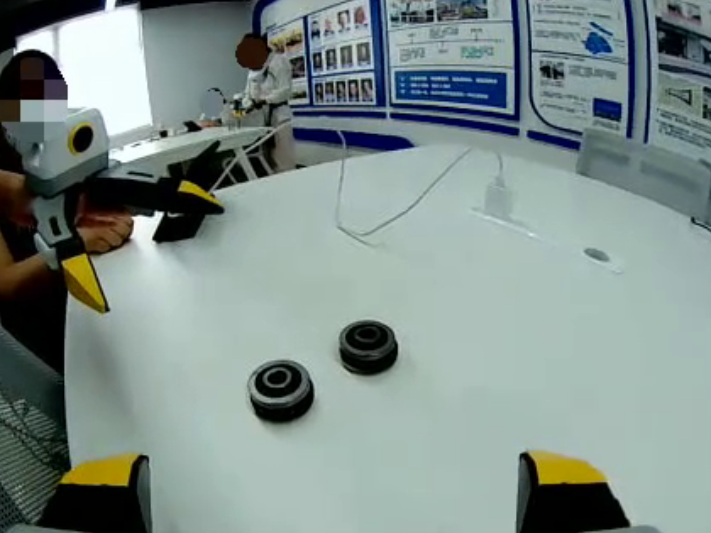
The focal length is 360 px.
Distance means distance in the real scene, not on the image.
What is the Euclidean distance between point (359, 236) and point (193, 12)? Tell me briefly. Close to 4444 millimeters.
Measure point (161, 100) to point (354, 483), straight line. Tell me briefly. About 4414 millimeters apart.
Can you tell how far point (161, 100) is from the camera? Tell me briefly. Around 3387 millimeters.
Of the two, point (80, 264) and point (193, 12), which is closest to the camera? Answer in a sentence. Point (80, 264) is closest.
depth from camera for point (459, 234)
Tell me briefly. 473 millimeters, roughly.
What's the distance to point (354, 483) from the camera position? Answer in a sentence. I'd say 172 millimeters.
